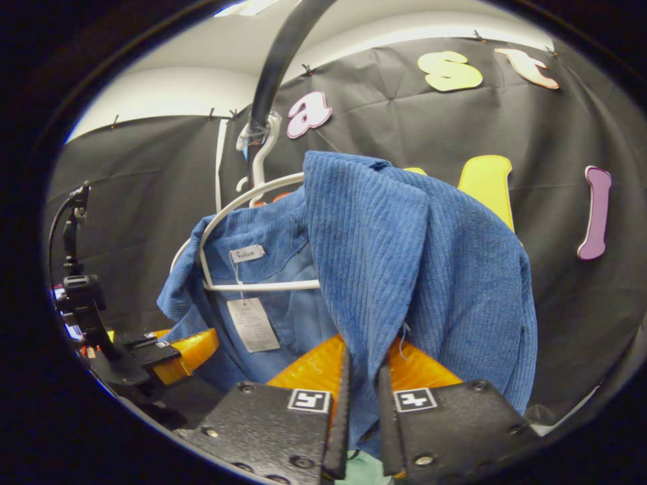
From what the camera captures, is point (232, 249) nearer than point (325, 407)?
No

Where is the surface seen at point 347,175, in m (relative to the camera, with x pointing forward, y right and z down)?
(0.116, 0.012, -0.043)

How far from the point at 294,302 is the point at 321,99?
2.805 ft

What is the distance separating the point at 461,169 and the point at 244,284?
0.542m

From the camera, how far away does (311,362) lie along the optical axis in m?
0.094

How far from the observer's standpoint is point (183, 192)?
870 mm

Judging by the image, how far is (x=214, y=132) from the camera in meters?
0.998

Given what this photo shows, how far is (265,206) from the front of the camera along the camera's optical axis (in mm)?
232

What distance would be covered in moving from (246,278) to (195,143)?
3.773 feet

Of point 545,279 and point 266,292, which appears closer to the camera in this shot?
point 266,292

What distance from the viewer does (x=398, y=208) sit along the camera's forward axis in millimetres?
101

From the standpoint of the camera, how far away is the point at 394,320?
3.49 inches

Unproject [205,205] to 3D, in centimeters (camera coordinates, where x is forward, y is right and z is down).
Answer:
(94.6, -59.8, -20.8)

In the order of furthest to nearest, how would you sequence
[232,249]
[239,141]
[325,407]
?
[232,249] → [239,141] → [325,407]

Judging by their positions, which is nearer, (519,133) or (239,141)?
(239,141)

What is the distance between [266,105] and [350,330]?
0.656ft

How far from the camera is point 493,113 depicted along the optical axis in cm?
34.9

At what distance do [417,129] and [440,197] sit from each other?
55.4 centimetres

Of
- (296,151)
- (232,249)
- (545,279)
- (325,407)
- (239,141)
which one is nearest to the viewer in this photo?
(325,407)

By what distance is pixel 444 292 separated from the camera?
0.316ft

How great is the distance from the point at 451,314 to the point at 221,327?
0.281m

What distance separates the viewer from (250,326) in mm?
247

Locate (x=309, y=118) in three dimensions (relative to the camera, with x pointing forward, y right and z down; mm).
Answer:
(715, -81, -548)
